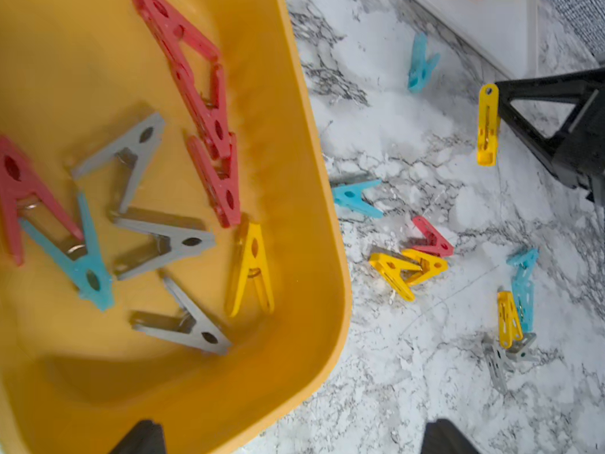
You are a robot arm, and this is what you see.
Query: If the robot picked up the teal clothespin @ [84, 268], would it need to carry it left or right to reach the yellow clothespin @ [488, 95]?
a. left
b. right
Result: b.
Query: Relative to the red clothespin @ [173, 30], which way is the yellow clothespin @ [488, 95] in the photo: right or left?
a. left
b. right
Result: b.
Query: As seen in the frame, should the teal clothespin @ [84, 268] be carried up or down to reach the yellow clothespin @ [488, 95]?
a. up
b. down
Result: a.
